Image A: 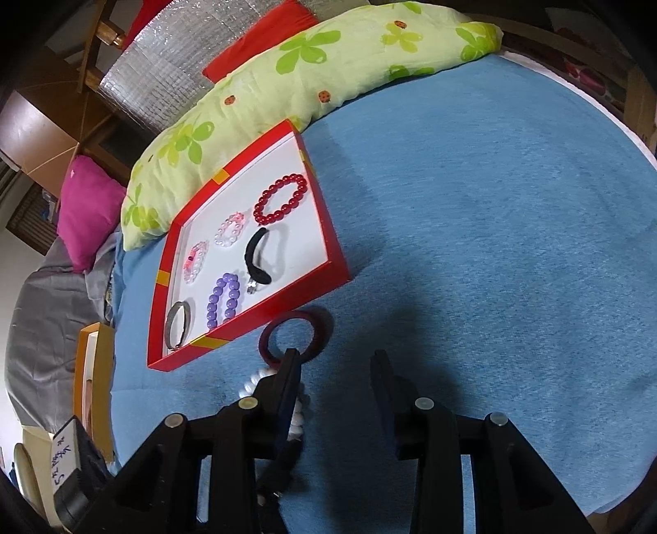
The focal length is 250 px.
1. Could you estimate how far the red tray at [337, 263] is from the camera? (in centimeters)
The camera is 16.0 centimeters from the red tray at [337, 263].
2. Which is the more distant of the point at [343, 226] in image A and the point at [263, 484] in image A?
Farther: the point at [343, 226] in image A
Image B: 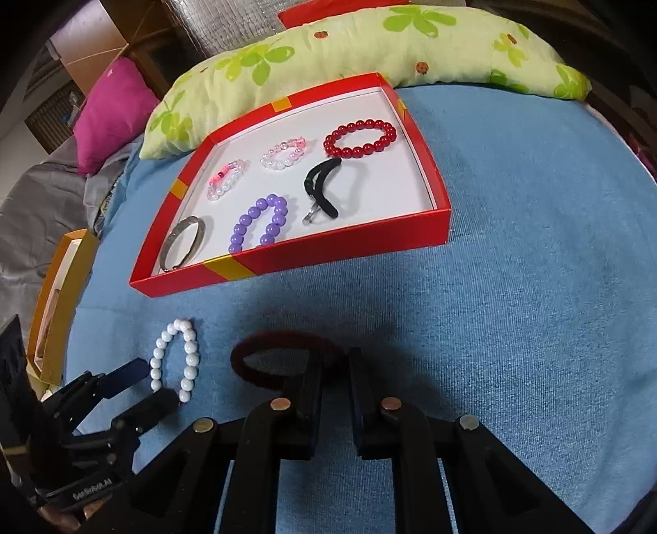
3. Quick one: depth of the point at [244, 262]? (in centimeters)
Maybe 14.9 centimeters.
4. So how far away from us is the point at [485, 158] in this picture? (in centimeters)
The depth is 15.9 centimeters.
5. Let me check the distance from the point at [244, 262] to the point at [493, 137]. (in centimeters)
Just about 24.0 centimeters.
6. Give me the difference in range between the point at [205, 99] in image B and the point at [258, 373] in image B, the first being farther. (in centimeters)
About 14.5 centimeters further away.
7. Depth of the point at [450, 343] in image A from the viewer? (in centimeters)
About 12.8 centimeters from the camera.
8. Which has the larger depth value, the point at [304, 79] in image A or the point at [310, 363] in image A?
The point at [304, 79] in image A sits farther back.
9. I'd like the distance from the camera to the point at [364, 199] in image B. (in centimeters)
Around 16.6 centimeters.
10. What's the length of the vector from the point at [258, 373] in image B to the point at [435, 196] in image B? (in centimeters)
14.8 centimeters or so.
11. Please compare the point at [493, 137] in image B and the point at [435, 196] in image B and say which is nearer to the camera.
It looks like the point at [435, 196] in image B is nearer.
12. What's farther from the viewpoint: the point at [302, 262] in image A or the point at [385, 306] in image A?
The point at [302, 262] in image A, I'd say.
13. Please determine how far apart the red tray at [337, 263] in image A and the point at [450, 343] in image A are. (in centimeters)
Straight line: 8.4 centimeters.
